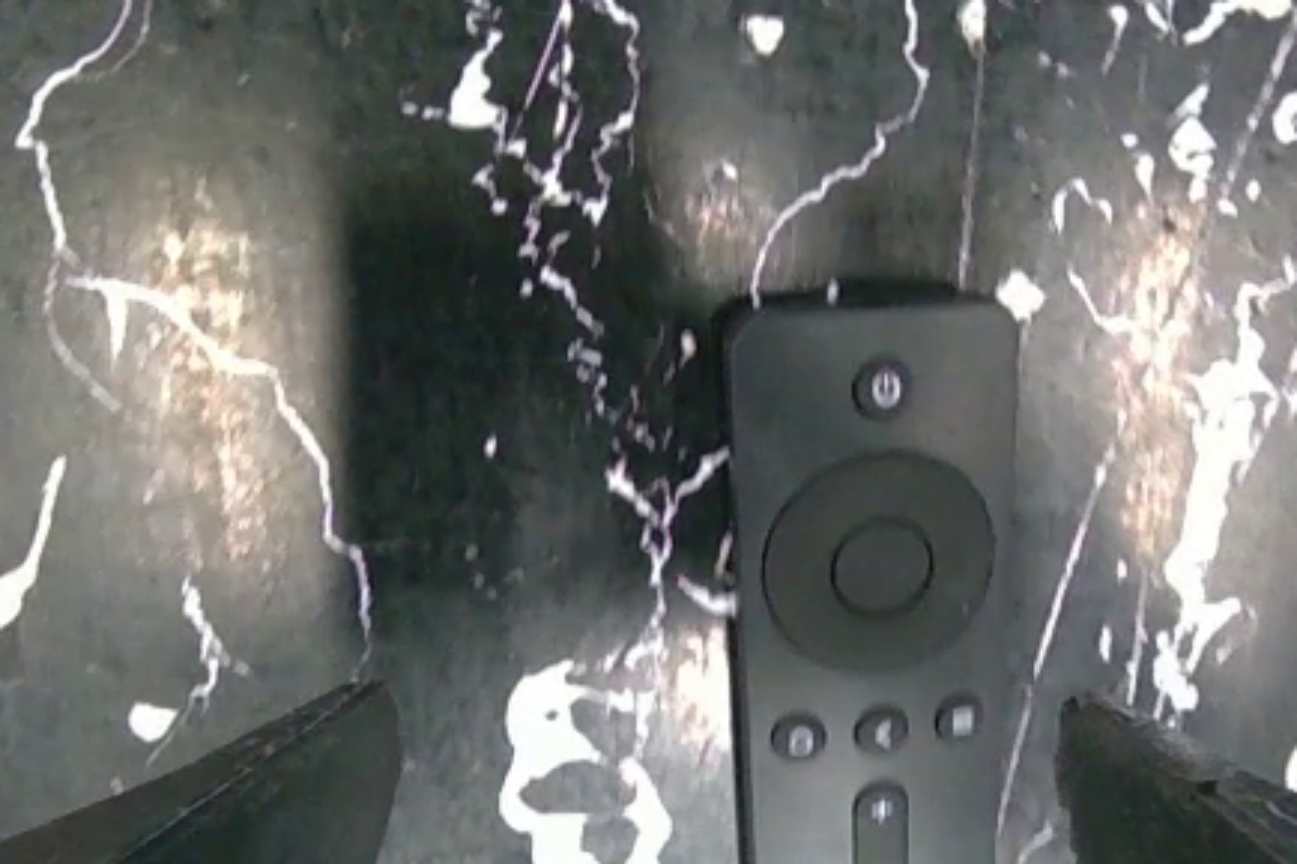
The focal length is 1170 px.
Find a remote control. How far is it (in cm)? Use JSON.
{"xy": [874, 417], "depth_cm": 15.0}
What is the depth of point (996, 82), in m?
0.150
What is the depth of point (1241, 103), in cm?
15.5
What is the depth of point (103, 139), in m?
0.139
